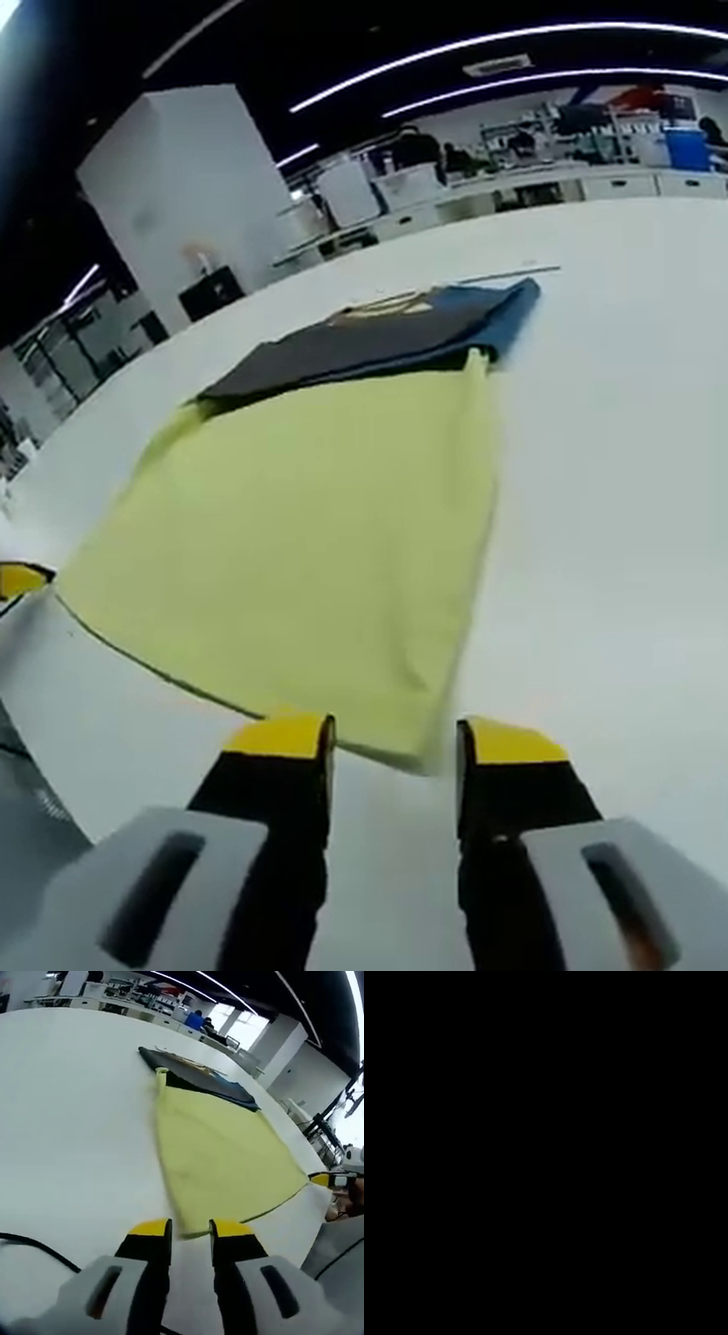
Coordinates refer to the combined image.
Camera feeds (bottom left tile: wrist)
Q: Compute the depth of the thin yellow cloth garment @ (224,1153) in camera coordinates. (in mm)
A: roughly 223 mm
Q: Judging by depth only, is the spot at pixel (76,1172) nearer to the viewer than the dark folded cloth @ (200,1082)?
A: yep
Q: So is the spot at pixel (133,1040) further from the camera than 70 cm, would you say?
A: nope
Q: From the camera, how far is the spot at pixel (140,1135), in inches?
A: roughly 7.0 in
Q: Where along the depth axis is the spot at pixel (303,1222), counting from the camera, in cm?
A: roughly 21.5 cm
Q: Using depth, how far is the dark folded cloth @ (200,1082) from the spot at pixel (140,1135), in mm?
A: roughly 226 mm
